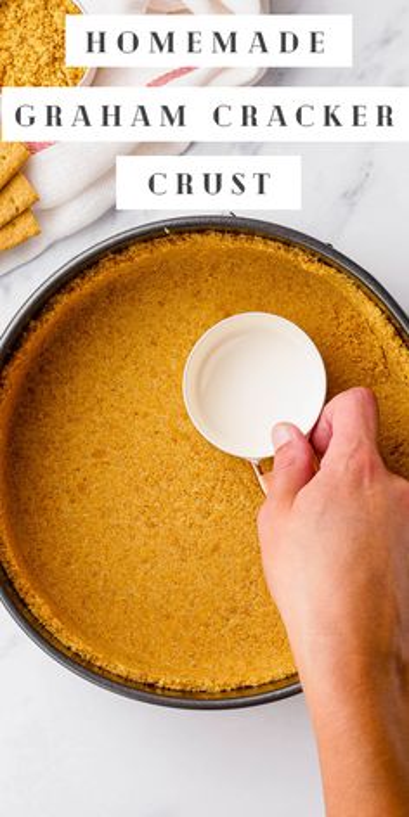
Input: I'm curious how wide the white measuring cup is. A rough figure will do.
Output: 69 millimetres.
Input: How far from the camera would you say the white measuring cup is? A rough figure will do.
Output: 927 millimetres.
